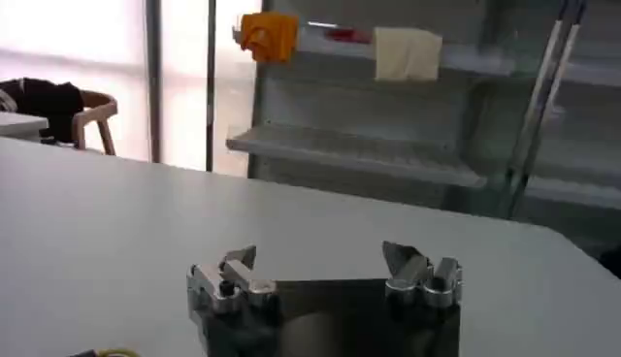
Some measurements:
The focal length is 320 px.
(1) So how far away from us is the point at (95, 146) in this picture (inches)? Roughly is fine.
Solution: 77 inches
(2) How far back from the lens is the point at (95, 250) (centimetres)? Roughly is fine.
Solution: 33 centimetres
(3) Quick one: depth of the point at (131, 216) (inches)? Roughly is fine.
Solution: 16 inches
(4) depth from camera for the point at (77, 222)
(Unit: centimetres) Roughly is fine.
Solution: 38 centimetres
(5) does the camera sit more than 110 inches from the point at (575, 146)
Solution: no
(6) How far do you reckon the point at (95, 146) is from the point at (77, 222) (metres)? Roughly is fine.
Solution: 1.92 metres
